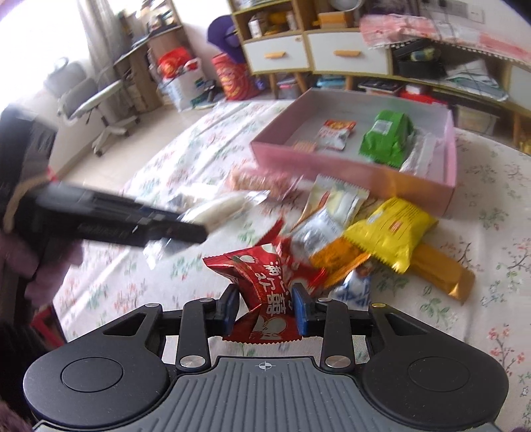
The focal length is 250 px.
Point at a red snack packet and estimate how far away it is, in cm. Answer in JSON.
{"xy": [264, 292], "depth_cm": 11.8}
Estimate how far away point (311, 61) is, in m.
0.967
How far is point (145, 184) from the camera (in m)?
0.414
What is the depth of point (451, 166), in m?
0.215
